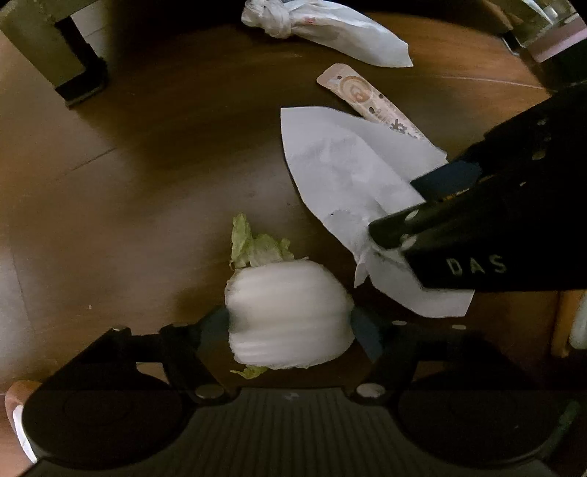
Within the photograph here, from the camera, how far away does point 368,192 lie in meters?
0.16

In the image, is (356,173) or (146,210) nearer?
(146,210)

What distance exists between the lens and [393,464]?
0.117 feet

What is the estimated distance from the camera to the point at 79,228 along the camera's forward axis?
0.13 metres

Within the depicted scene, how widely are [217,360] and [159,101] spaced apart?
16.3 centimetres

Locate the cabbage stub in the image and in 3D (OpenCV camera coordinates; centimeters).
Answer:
(290, 316), at (0.0, 3.4, 12.6)

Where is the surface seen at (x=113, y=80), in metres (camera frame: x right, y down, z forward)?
(-0.123, -0.113, 0.137)

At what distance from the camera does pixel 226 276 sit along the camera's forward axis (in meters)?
0.15

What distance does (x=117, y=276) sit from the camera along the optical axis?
0.439ft

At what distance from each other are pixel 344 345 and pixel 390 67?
200mm

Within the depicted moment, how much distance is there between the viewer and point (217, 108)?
0.488 feet

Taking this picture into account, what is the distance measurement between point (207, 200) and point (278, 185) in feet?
0.14

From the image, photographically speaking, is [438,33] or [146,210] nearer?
[146,210]

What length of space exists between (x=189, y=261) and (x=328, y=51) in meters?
0.17

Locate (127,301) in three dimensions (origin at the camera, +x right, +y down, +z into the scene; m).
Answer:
(-0.093, 0.033, 0.134)

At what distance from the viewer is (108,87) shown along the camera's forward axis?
0.14m

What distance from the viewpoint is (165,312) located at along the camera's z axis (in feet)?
0.46

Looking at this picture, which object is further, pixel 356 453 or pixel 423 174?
pixel 423 174
